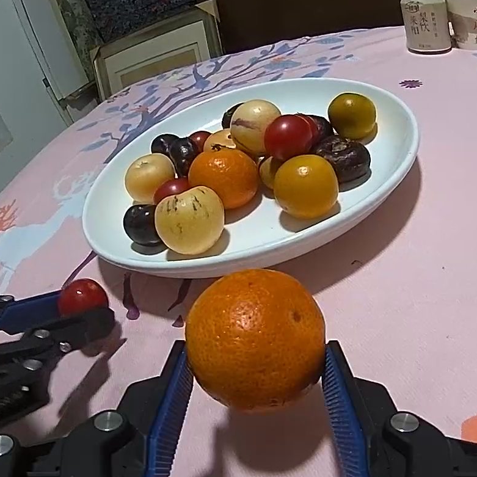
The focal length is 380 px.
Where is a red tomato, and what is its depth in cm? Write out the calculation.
Position in the image: (287, 138)
Opposite edges: (264, 144), (312, 127)
Size in the image = sqrt((312 - 264)^2 + (144 - 127)^2) = 51 px
Physical size ≈ 3.1 cm
Distance = focal length * physical size / size in the image = 380 * 3.1 / 51 = 23.1 cm
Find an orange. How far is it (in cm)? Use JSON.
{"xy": [254, 328], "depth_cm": 10.4}
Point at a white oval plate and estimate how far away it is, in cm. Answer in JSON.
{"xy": [298, 237], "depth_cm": 17.4}
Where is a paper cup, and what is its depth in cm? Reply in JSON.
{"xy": [468, 8], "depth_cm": 36.3}
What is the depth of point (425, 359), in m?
0.148
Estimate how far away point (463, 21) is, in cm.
38.1
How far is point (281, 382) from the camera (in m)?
0.103
